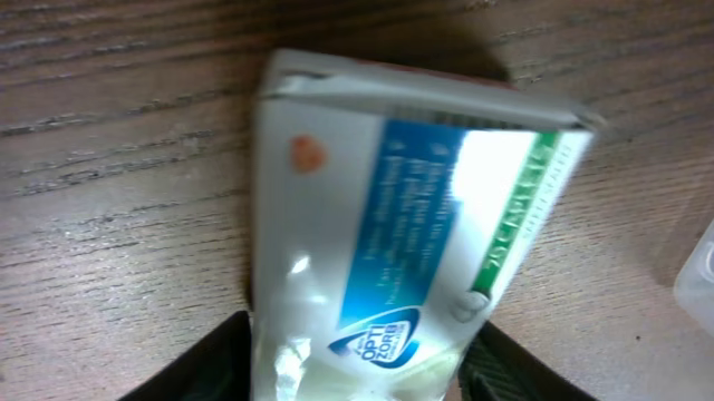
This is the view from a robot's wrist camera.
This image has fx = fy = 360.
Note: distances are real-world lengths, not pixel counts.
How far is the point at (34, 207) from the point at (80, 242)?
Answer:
Estimated: 1.1 cm.
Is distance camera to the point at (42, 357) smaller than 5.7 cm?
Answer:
No
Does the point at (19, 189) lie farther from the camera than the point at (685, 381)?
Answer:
No
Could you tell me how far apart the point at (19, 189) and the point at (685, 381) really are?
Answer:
Looks like 27.8 cm.
